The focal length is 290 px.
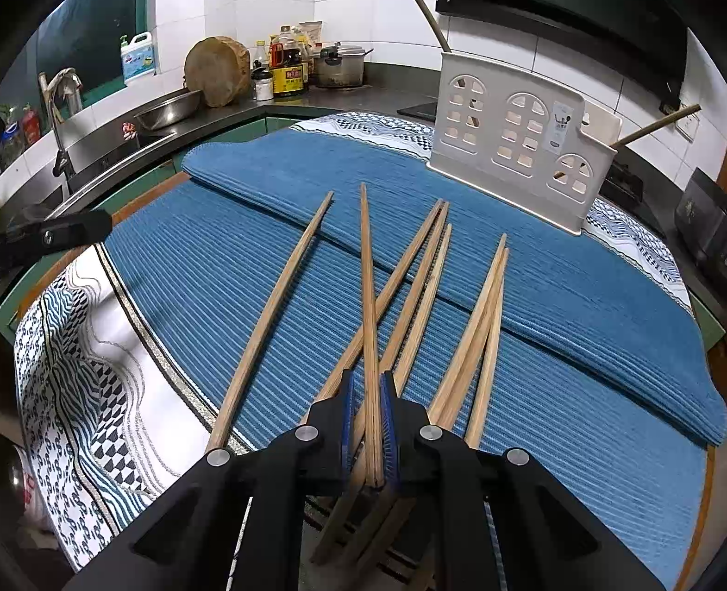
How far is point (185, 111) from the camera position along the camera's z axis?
70.2cm

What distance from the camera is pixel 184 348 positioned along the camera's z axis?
0.147 meters

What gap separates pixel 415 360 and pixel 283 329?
0.250ft

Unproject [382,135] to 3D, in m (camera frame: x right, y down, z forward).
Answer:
(0.028, -0.242, 0.382)

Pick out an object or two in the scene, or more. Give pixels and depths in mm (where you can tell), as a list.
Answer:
- blue mat (235, 280): 184 mm
- white plastic utensil holder (522, 141): 212 mm
- metal bowl (168, 111): 647 mm
- round wooden board (219, 69)

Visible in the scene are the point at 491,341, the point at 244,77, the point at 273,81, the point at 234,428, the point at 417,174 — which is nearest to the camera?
the point at 234,428

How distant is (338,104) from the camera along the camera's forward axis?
0.678 meters

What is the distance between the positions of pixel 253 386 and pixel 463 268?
5.93 inches

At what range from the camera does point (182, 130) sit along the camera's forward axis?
60.6 centimetres

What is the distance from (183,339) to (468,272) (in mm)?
191

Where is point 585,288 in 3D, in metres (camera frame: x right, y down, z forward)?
(0.182, -0.008, 0.182)

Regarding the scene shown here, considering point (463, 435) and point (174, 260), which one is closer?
point (463, 435)

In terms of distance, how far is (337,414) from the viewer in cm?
8.9

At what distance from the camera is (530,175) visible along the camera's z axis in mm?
229

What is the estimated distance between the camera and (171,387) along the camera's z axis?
0.128 meters

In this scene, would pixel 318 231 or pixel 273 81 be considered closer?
pixel 318 231

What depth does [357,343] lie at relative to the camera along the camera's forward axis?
0.147 m

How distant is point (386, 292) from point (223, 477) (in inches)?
5.20
